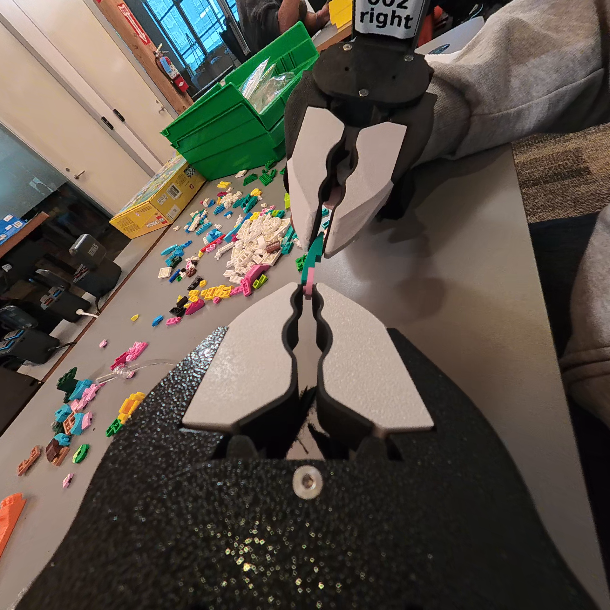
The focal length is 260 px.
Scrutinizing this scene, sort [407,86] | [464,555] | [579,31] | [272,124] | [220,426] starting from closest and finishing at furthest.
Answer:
1. [464,555]
2. [220,426]
3. [407,86]
4. [579,31]
5. [272,124]

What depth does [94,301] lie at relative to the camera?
507 millimetres

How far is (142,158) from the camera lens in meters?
3.77

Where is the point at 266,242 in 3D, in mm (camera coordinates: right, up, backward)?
(-45, 73, -298)

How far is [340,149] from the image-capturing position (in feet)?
0.52

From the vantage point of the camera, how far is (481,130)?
208mm

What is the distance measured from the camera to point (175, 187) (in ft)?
1.88

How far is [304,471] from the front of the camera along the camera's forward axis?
52mm

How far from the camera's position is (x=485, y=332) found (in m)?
0.14

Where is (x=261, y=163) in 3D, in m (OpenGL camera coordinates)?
(-0.082, 0.271, -0.489)

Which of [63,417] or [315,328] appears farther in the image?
[63,417]

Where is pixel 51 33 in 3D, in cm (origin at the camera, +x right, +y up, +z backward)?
(-300.3, 321.8, -303.7)

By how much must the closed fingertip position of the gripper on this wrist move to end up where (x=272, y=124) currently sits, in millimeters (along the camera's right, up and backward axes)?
(-54, 288, -277)

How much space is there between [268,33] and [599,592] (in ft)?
6.61

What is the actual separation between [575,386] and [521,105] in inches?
8.23

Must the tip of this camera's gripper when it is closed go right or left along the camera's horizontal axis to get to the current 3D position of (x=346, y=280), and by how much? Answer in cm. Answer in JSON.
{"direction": "right", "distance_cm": 3.4}

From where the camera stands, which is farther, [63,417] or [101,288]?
[101,288]

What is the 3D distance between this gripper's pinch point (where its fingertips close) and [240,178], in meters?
0.47

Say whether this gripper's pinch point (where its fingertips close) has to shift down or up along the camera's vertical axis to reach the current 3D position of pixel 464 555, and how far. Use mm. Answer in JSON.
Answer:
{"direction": "down", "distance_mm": 50}

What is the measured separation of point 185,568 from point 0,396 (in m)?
0.62

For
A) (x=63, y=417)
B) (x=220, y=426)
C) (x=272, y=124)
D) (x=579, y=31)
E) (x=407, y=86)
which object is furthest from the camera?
(x=272, y=124)

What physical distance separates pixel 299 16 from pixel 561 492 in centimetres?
201.7

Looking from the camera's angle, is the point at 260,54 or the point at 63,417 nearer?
the point at 63,417

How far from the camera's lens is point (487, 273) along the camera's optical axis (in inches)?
6.20

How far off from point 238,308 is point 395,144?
0.19 m

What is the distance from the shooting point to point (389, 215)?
0.23 meters

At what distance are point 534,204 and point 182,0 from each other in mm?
6079
